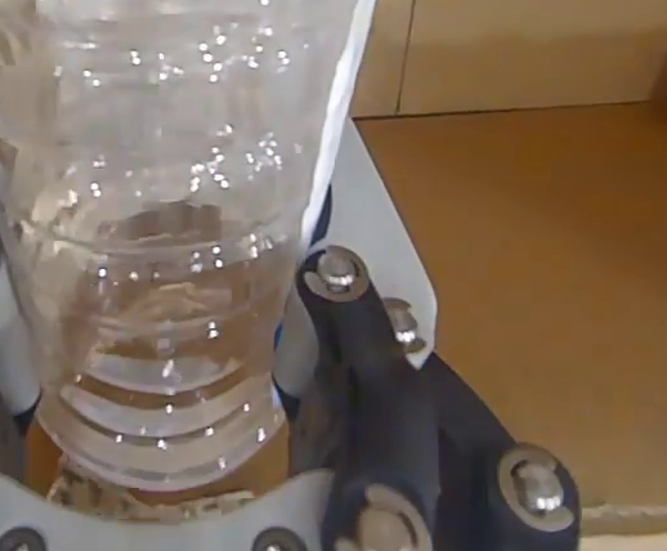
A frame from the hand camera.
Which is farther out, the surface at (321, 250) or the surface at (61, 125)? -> the surface at (321, 250)
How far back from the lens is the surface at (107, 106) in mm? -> 75 millimeters
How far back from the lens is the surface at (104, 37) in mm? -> 69 millimeters
